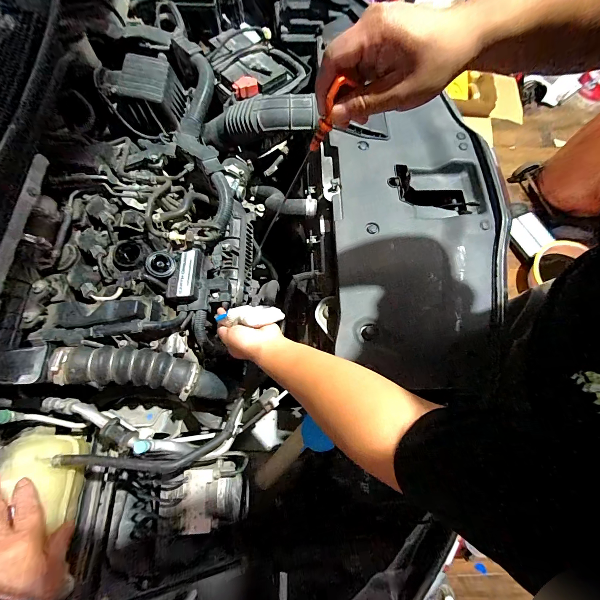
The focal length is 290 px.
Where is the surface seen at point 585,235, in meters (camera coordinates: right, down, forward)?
(1.304, -0.291, 1.336)

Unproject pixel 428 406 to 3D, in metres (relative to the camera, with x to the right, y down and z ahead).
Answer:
(0.128, 0.106, 0.286)

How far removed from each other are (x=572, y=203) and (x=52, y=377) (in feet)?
6.36

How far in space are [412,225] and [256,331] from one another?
0.39 metres

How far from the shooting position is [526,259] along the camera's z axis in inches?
54.08

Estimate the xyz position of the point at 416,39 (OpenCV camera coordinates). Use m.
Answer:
(0.089, -0.197, 0.229)

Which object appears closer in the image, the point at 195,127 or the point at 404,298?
the point at 404,298

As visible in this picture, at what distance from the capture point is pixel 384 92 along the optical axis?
0.826ft

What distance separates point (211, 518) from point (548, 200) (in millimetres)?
1840

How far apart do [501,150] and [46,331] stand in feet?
7.02

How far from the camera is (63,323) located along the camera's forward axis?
49.4cm

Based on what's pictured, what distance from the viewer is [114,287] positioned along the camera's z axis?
56.4cm

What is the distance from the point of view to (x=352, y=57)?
0.24m

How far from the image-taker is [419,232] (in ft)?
1.95

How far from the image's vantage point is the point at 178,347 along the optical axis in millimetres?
596

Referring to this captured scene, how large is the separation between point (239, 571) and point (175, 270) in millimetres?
541

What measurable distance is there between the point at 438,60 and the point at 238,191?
0.58 m

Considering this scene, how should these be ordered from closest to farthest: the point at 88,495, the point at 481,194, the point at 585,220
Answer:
1. the point at 88,495
2. the point at 481,194
3. the point at 585,220

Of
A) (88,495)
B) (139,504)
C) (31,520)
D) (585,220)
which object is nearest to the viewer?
(31,520)

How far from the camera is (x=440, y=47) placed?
9.21 inches

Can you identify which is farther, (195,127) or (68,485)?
(195,127)

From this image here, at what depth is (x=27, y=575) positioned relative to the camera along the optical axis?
0.930 feet

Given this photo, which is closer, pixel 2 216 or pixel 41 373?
pixel 41 373
